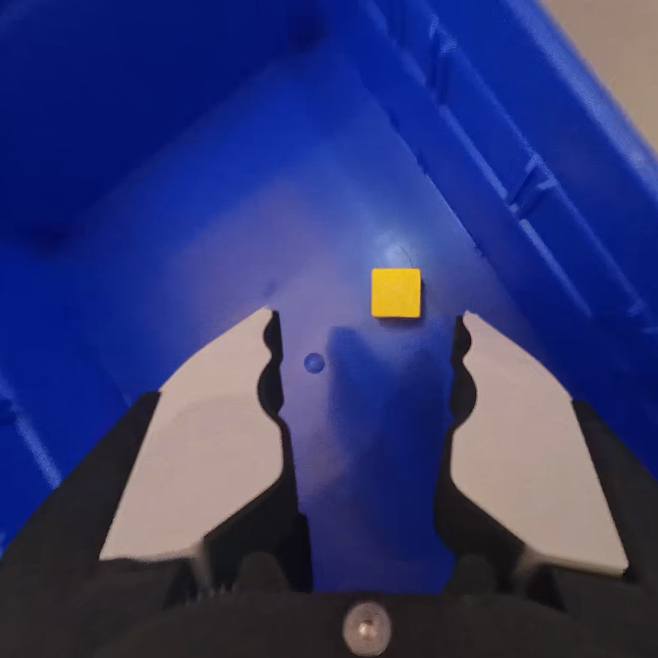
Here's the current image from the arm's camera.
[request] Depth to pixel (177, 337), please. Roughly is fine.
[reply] 21 cm
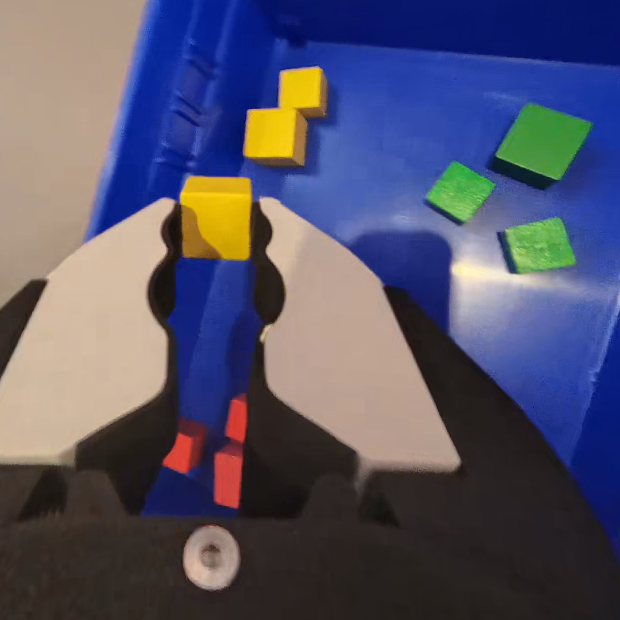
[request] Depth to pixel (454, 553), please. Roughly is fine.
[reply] 6 cm
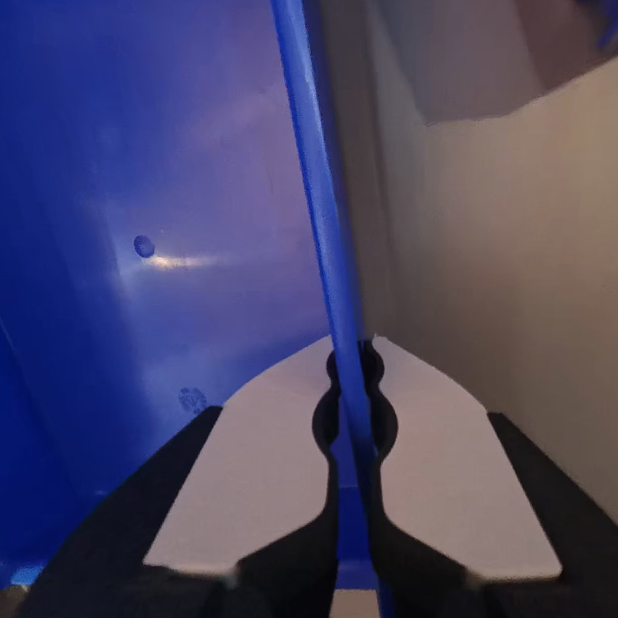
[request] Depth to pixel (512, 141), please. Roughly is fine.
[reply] 16 cm
